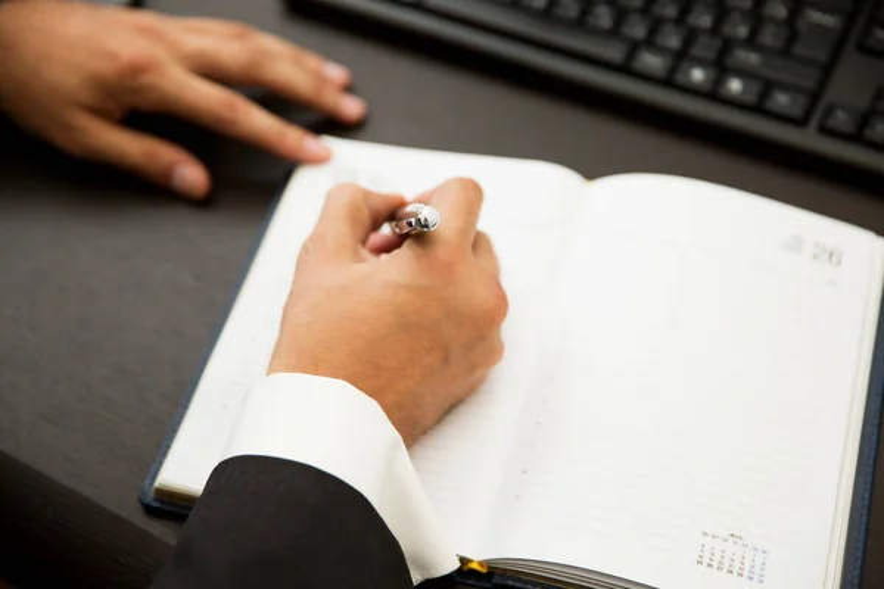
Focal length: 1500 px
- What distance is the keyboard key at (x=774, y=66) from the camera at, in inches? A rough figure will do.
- 26 in
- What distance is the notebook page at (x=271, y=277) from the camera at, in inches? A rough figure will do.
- 25 in
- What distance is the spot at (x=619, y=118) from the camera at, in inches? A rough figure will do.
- 27 in
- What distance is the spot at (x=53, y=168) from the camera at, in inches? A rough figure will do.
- 27 in
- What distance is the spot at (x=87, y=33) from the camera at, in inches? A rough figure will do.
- 27 in
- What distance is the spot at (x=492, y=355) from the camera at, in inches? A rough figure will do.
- 24 in
